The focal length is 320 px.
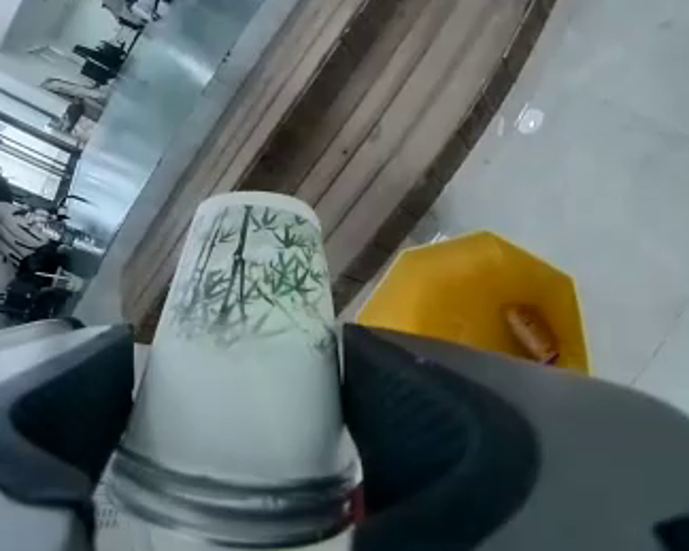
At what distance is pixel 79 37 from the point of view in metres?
3.283

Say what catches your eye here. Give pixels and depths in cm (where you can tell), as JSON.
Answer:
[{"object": "paper cup", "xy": [243, 328]}, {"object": "yellow trash bin", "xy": [439, 288], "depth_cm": 43.4}]

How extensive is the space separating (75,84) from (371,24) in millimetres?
5910

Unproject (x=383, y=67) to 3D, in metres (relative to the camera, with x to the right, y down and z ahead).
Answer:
(0.121, -0.475, 0.675)

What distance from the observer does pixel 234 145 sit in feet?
2.643

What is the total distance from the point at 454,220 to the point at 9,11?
714.8 cm

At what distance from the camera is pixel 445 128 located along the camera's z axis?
0.571 m

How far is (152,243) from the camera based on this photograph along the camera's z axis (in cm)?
98.7

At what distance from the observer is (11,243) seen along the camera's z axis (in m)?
1.222

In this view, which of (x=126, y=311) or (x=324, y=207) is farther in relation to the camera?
(x=126, y=311)

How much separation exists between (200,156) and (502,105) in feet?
2.862

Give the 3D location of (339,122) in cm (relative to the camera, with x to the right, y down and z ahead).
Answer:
(0.2, -36.3, 73.0)

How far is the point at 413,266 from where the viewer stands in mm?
379

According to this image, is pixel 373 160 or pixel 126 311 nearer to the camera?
pixel 373 160

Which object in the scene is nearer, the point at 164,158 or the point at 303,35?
the point at 303,35

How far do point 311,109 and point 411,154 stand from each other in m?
0.302

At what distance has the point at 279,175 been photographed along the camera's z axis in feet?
2.638

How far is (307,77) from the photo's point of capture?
2.235 ft
